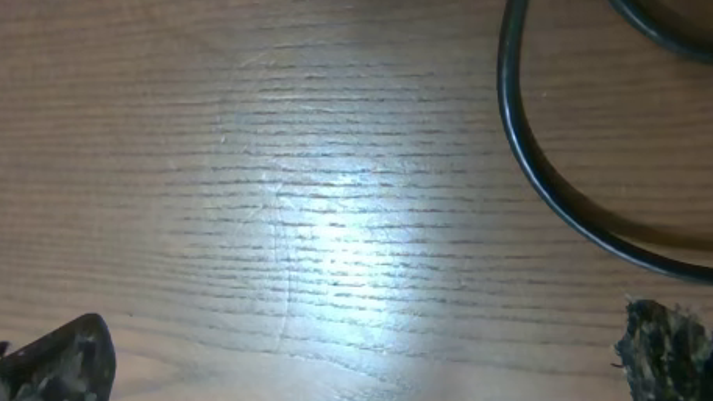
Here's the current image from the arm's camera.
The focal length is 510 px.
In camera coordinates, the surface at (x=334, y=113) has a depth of 17 cm.
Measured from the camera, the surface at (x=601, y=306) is 18 cm away.
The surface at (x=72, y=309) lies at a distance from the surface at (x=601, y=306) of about 22 cm.
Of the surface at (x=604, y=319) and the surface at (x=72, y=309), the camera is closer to the surface at (x=604, y=319).
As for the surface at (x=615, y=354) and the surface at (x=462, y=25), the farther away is the surface at (x=615, y=354).
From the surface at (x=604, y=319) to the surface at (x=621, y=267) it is 2 cm.
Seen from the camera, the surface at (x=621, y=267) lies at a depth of 17 cm.
